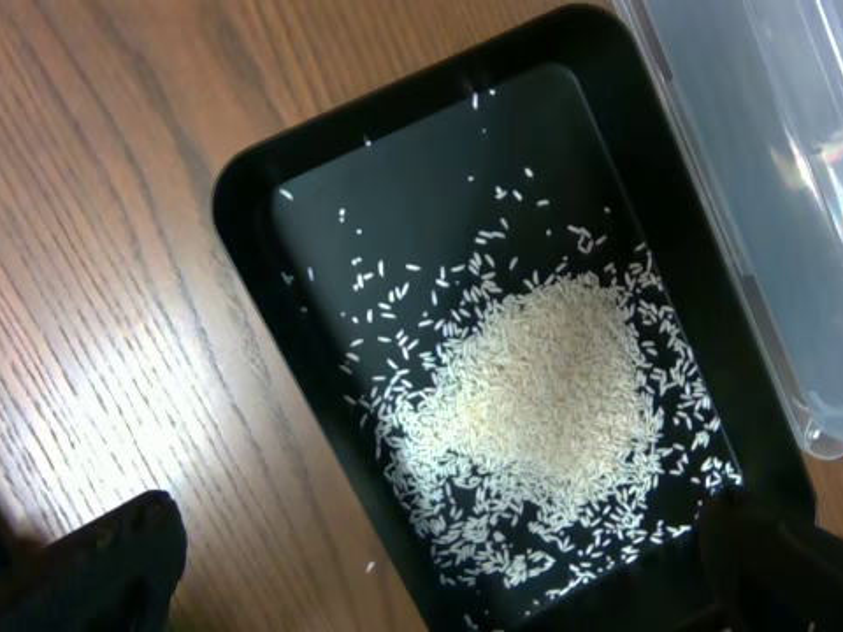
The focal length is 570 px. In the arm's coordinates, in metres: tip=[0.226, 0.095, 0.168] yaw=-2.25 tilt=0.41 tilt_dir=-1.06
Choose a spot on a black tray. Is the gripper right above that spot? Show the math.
Black tray: pixel (561, 67)
Where the gripper would land: (375, 362)
Error right in the picture ≈ 0.084 m
Error up in the picture ≈ 0.137 m
Picture right, in the arm's axes = (cos(yaw), sin(yaw)) = (cos(-2.25), sin(-2.25)) = (-0.628, -0.778)
Picture up, in the arm's axes = (-sin(yaw), cos(yaw)) = (0.778, -0.628)
Move = error right × picture right + error up × picture up = 0.084 × (-0.628, -0.778) + 0.137 × (0.778, -0.628) = (0.054, -0.151) m
Target = tip + move = (0.226, 0.095) + (0.054, -0.151) = (0.280, -0.056) m
Length of the move = √(0.054² + (-0.151)²) = 0.160 m
Lined up (within 0.02 m)? 0.160 ≥ 0.02, so no
